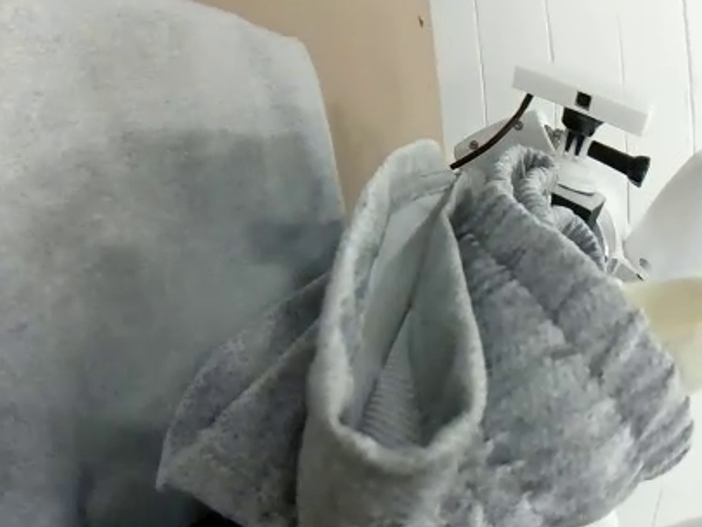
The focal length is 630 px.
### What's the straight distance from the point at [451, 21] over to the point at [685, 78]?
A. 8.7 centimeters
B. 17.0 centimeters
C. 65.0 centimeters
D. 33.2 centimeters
C. 65.0 centimeters

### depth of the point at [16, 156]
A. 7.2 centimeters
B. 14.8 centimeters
B. 14.8 centimeters

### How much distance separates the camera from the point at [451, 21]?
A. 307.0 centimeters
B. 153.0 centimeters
B. 153.0 centimeters

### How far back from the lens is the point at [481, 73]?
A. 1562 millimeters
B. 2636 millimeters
A. 1562 millimeters

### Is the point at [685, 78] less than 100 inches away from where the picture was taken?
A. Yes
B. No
A. Yes

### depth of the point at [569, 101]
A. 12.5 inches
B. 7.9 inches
A. 12.5 inches

